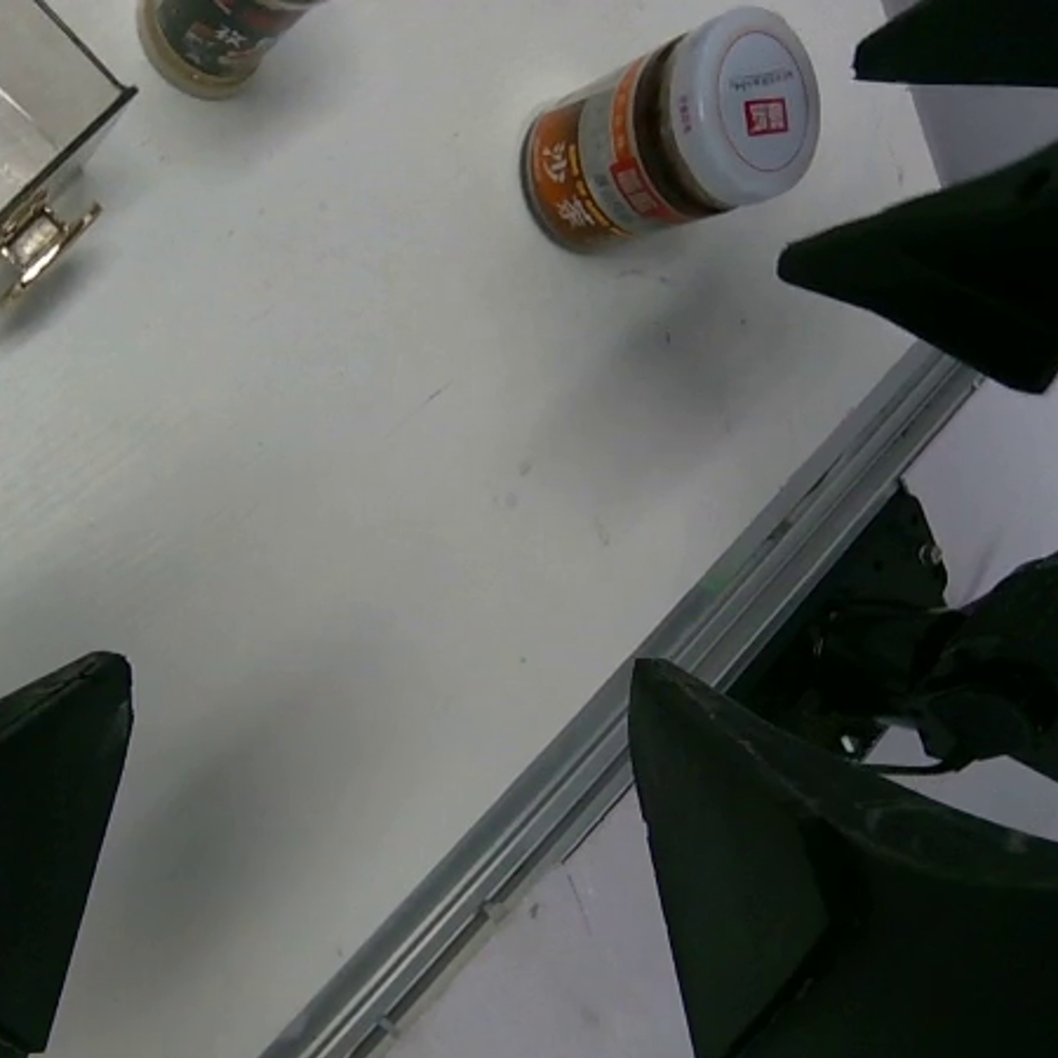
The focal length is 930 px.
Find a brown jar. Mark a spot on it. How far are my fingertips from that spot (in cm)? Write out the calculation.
Where the fingertips would meet: at (374, 677), depth ≈ 14.9 cm
Brown jar: at (699, 130), depth ≈ 29.6 cm
Ahead = object depth - fingertip depth = 29.6 - 14.9 = 14.7 cm
Right of the fingertips ≈ 10.0 cm
Down from the fingertips ≈ -16.0 cm
Distance = sqrt(ahead^2 + right^2 + down^2) = sqrt(14.7^2 + 10.0^2 + (-16.0)^2) = 23.9 cm
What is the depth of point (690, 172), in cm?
30.8
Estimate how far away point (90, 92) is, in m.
0.249
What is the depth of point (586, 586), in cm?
41.3
